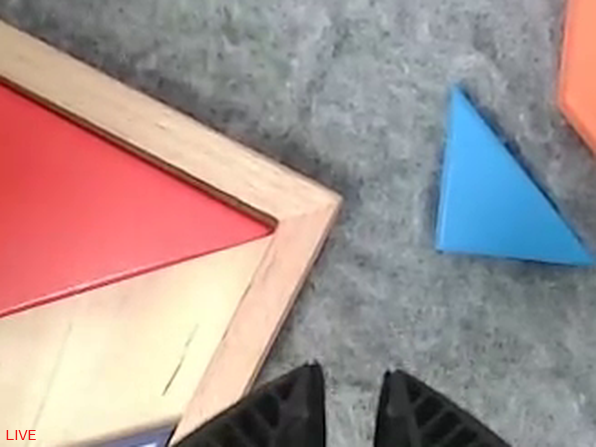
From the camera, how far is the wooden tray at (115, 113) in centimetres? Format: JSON {"value_cm": 17.8}
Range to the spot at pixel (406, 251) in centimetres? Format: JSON {"value_cm": 17.9}
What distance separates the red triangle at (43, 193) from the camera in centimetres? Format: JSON {"value_cm": 17.9}
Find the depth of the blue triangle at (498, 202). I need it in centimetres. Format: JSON {"value_cm": 16.8}
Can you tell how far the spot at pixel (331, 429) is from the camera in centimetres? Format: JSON {"value_cm": 18.3}
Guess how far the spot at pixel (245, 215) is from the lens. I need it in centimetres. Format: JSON {"value_cm": 17.5}
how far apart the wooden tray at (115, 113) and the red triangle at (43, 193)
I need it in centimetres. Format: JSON {"value_cm": 2.3}
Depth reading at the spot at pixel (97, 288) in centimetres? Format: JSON {"value_cm": 18.8}
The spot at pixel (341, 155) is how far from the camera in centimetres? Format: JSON {"value_cm": 18.0}
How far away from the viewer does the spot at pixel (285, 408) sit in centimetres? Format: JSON {"value_cm": 12.1}
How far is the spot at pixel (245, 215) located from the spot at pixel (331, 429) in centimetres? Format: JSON {"value_cm": 5.2}
